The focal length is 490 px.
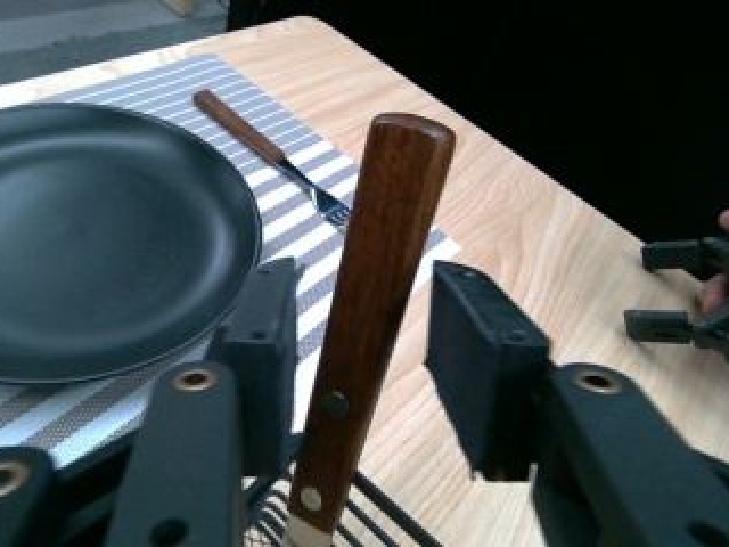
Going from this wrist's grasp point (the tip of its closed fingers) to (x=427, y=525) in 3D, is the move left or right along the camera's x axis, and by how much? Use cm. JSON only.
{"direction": "right", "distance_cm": 3.1}

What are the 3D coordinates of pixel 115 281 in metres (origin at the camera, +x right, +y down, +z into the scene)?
(-0.143, 0.004, 0.270)

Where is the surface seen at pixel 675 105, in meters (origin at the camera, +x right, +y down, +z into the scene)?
(0.444, -0.241, 0.746)

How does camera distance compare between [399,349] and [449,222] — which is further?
[449,222]

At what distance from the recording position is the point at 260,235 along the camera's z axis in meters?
0.301

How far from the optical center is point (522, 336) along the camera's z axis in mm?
76

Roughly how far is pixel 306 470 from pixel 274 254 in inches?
9.09

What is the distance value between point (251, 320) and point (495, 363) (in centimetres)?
3.8

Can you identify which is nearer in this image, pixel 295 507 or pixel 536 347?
pixel 536 347

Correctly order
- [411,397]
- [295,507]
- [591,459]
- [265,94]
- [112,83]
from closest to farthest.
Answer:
1. [591,459]
2. [295,507]
3. [411,397]
4. [112,83]
5. [265,94]

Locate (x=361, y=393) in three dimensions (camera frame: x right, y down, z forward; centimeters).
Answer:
(-0.1, 2.3, 9.7)

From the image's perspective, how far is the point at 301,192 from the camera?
375 mm

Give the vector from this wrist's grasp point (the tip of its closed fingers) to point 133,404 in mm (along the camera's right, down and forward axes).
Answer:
(-116, 59, 125)

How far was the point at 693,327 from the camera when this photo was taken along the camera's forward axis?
1.170ft

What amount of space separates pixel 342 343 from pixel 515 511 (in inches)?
8.93

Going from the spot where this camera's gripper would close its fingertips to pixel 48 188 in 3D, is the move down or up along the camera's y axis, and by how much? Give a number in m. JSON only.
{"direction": "up", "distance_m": 0.061}

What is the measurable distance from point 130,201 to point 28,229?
6.1cm

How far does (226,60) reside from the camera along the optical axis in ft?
1.512

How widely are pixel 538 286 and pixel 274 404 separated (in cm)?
35.3

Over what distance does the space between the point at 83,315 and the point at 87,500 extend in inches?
8.74

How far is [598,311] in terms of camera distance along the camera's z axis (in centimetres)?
39.8

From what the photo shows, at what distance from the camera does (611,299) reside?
1.354 feet

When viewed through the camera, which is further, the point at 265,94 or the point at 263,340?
the point at 265,94

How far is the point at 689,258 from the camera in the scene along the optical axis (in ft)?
1.411

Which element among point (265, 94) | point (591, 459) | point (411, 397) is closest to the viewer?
point (591, 459)

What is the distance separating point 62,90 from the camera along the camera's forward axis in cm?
36.5

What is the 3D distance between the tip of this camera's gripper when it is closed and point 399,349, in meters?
0.206
